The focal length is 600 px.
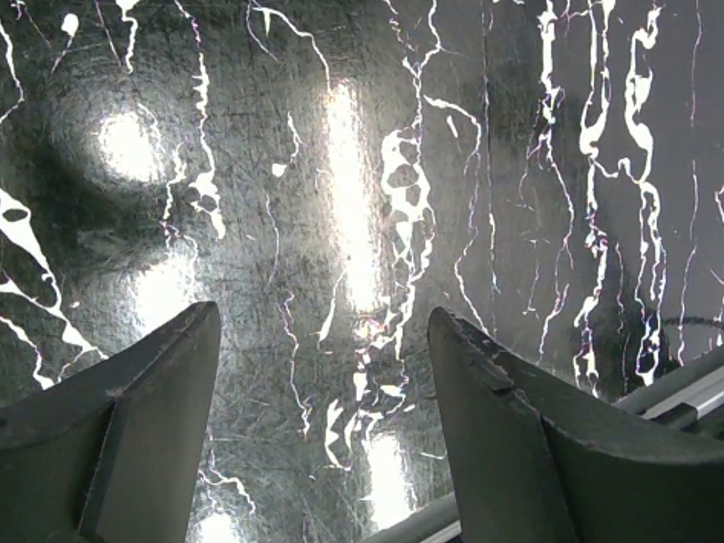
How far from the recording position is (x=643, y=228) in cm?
37.8

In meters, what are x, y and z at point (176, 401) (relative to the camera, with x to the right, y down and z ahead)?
(-0.034, 0.024, 0.109)

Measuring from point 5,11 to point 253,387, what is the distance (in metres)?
0.167

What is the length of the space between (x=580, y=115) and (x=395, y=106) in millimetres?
123

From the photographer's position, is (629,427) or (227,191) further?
(227,191)

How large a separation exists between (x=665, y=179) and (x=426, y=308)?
0.634ft

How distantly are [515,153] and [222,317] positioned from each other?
169 mm

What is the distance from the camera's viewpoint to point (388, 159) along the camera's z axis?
26.5 centimetres

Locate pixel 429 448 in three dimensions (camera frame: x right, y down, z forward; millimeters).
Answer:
(35, 94, 322)

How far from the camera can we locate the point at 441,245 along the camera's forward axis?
293 mm

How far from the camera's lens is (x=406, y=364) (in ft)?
0.983

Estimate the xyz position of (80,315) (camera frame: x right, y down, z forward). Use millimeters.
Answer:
(-102, 16, 211)

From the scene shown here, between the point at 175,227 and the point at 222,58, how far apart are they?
65 millimetres

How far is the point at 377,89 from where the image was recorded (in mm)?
254

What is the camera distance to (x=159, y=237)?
22.0cm

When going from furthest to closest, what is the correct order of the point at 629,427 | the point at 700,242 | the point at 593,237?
1. the point at 700,242
2. the point at 593,237
3. the point at 629,427

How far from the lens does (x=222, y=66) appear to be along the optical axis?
21.7 cm

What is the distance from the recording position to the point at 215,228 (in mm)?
230

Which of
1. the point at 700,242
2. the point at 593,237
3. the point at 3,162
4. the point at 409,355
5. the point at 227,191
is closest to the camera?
the point at 3,162

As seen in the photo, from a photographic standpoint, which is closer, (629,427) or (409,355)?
(629,427)

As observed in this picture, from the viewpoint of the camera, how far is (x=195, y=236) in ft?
0.744

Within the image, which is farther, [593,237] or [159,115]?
[593,237]

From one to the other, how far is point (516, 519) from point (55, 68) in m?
0.189
